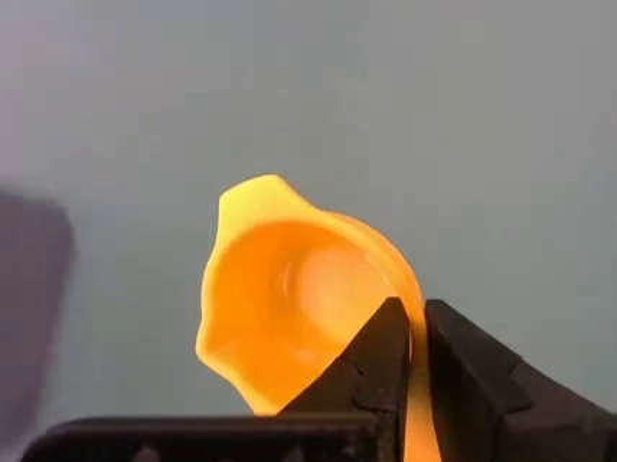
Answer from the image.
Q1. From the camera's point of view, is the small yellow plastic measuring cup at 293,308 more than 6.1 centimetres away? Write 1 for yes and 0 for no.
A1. 1

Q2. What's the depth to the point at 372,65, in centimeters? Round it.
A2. 22 centimetres

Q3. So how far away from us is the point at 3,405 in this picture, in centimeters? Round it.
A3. 23 centimetres

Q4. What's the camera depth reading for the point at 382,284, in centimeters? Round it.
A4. 11 centimetres

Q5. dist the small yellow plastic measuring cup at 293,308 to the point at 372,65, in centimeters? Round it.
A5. 14 centimetres

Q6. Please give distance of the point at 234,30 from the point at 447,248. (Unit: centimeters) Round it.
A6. 14 centimetres

